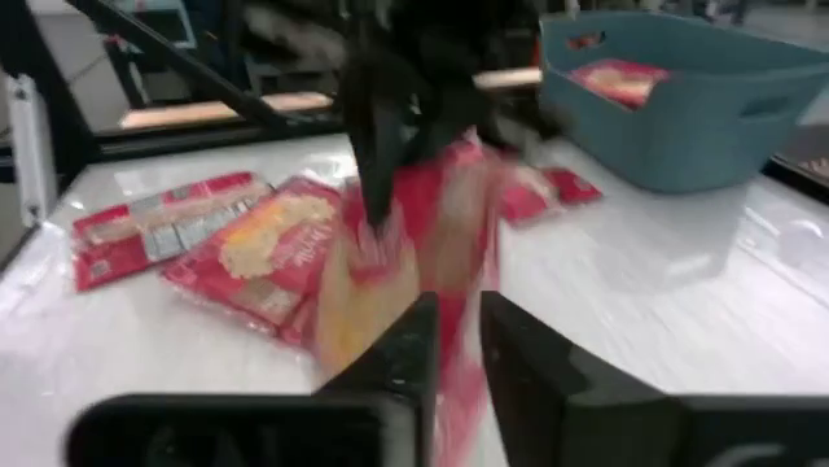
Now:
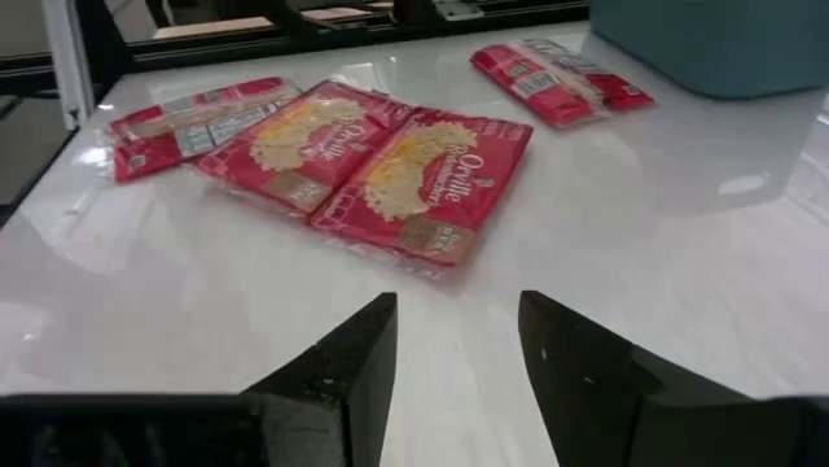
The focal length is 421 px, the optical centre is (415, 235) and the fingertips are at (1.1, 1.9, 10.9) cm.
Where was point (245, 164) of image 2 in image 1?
[214, 271]
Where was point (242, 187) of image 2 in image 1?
[210, 298]
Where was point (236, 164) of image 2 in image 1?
[205, 271]
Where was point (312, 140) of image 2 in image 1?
[282, 244]
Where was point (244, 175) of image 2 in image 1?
[212, 284]
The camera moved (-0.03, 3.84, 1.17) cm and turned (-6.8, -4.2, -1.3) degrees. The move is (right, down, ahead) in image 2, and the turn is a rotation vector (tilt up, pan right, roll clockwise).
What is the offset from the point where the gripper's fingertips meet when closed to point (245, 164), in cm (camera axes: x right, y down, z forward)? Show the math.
Match in image 1: (214, 271)
Lens distortion: small
With the camera's turn undone = (214, 271) rotated by (6.8, 4.2, 1.3) degrees = (251, 217)
Shift in y = 217 − 164 = 53 px
Pixels from centre = 217 − 235 = -18 px
Depth = (focal length × move down − pixels from centre × move ahead) ÷ shift = (421 × 3.84 − (-18) × 1.17) ÷ 53 = (1616.64 − (-21.06)) ÷ 53 = 1637.7 ÷ 53 = 30.9 cm
Right of the camera ≈ -12.6 cm
Down from the camera ≈ -5.3 cm
Offset = (right, down, depth) − fingertips = (-12.6, -5.3, 30.9) − (1.1, 1.9, 10.9) = (-13.7, -7.2, 20.0) cm
Between the fingers? no
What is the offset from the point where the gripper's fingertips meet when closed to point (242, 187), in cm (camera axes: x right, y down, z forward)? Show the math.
Match in image 1: (210, 298)
Lens distortion: small
With the camera's turn undone = (210, 298) rotated by (6.8, 4.2, 1.3) degrees = (248, 242)
Shift in y = 242 − 187 = 55 px
Pixels from centre = 242 − 235 = 7 px
Depth = (focal length × move down − pixels from centre × move ahead) ÷ shift = (421 × 3.84 − 7 × 1.17) ÷ 55 = (1616.64 − 8.19) ÷ 55 = 1608.45 ÷ 55 = 29.2 cm
Right of the camera = (x − centre x) × depth ÷ focal length = (242 − 415) × 29.2 ÷ 421 = -12.0 cm
Down from the camera = (y − centre y) × depth ÷ focal length = (187 − 235) × 29.2 ÷ 421 = -3.3 cm
Offset = (right, down, depth) − fingertips = (-12.0, -3.3, 29.2) − (1.1, 1.9, 10.9) = (-13.1, -5.2, 18.3) cm
Between the fingers? no
